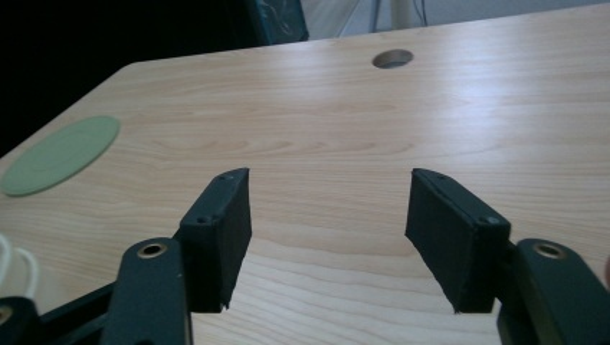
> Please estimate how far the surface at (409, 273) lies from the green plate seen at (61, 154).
462 mm.
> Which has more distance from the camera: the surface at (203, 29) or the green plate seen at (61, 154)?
The surface at (203, 29).
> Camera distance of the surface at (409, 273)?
193 mm.
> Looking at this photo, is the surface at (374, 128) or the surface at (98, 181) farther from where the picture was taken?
The surface at (98, 181).
